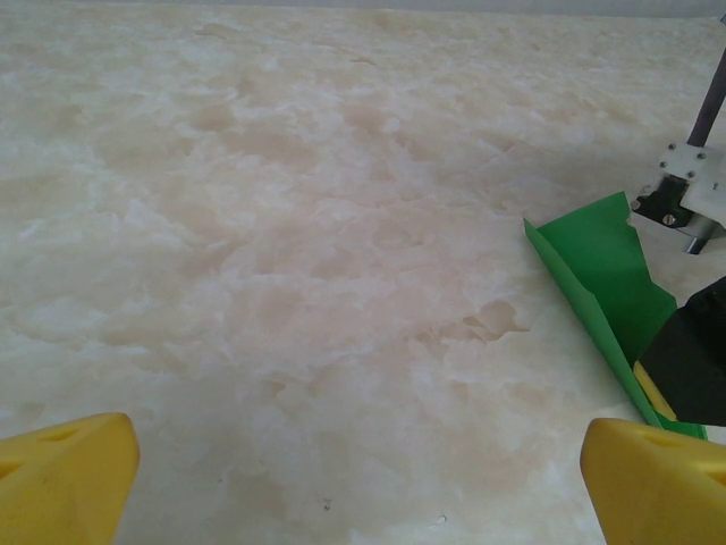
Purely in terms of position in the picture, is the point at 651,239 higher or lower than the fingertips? higher
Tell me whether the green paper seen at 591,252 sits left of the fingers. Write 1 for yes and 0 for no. 0
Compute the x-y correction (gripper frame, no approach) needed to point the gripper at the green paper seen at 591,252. 154 millimeters to the right, 43 millimeters down
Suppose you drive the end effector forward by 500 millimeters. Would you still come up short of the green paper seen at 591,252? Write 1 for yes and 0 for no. 0
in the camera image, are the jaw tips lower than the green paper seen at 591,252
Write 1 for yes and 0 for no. 1
